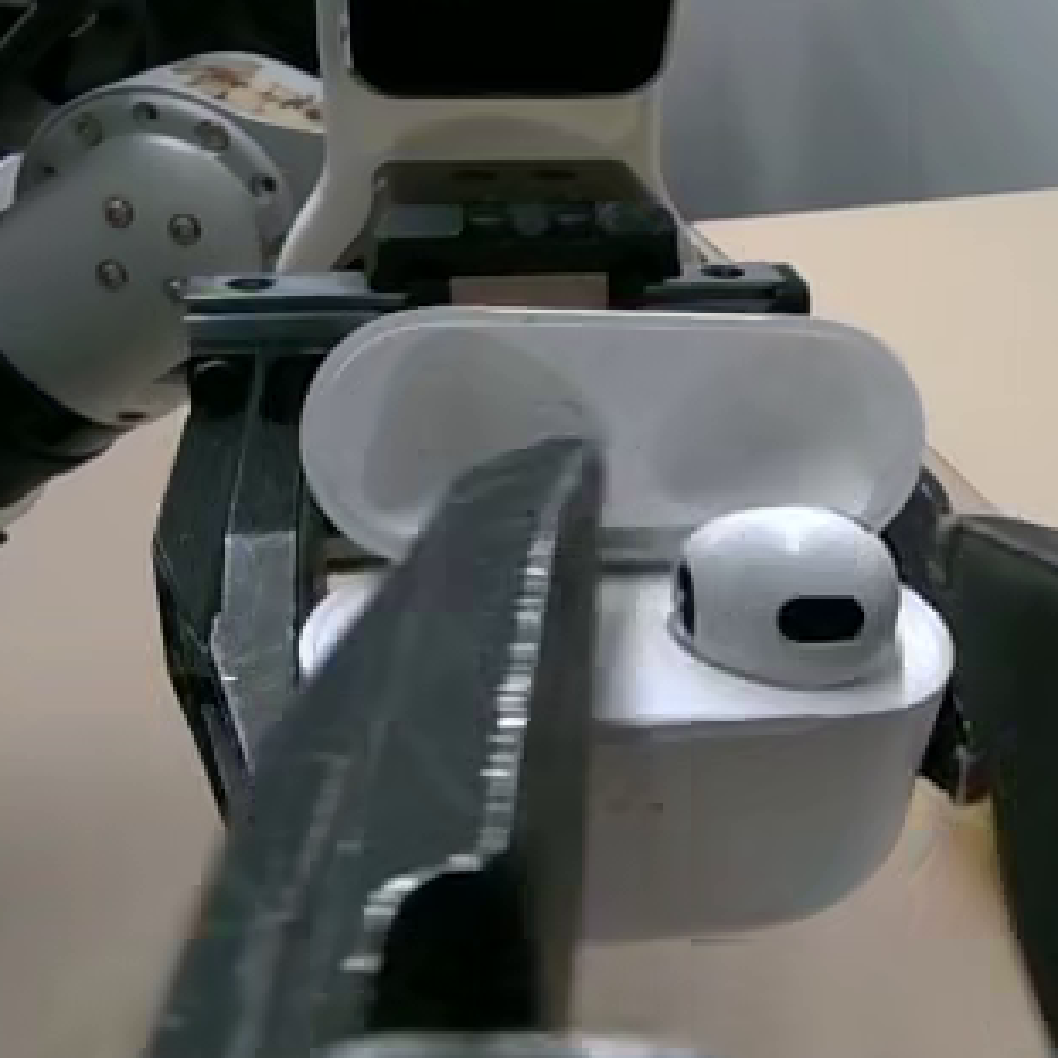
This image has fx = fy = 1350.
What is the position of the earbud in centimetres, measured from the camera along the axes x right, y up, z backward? [0.8, -1.0, -10.2]
